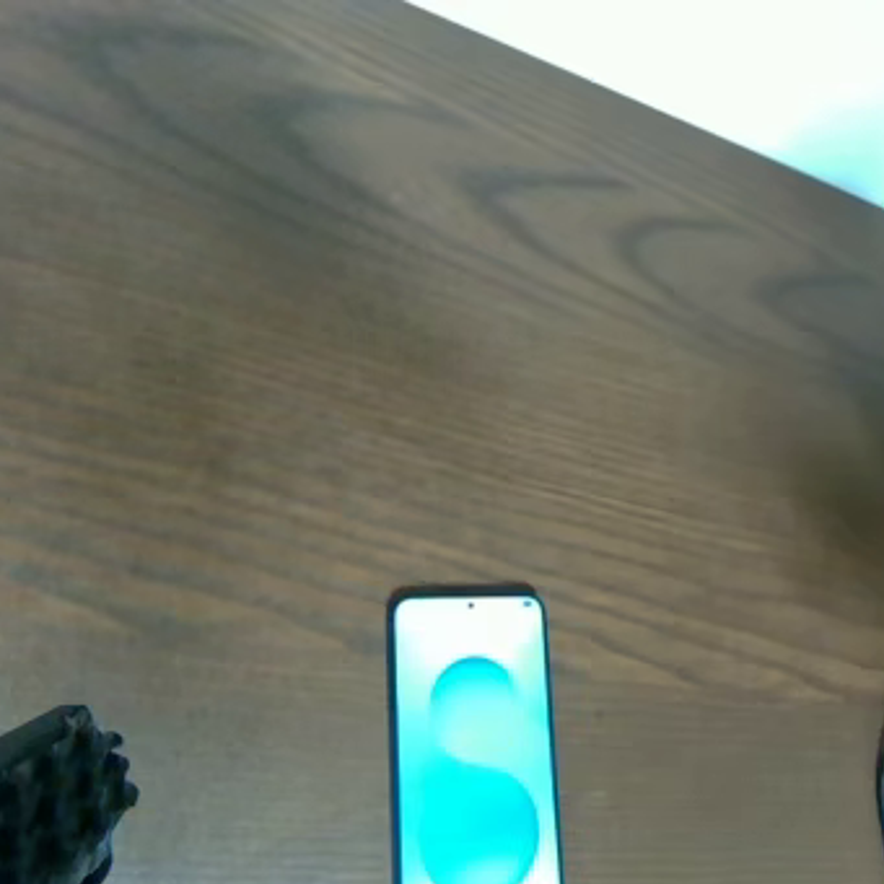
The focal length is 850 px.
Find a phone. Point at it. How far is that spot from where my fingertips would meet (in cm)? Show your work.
Where the fingertips would meet: at (506, 765), depth ≈ 9.5 cm
Phone: at (470, 716), depth ≈ 36.7 cm
Forward = object depth - fingertip depth = 36.7 - 9.5 = 27.2 cm
Right of the fingertips ≈ -1.8 cm
Down from the fingertips ≈ 7.5 cm
Distance = √(forward² + right² + down²) = √(27.2² + (-1.8)² + 7.5²) = 28.3 cm
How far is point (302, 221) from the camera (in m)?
0.398
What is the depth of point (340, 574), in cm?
36.5
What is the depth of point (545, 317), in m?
0.448
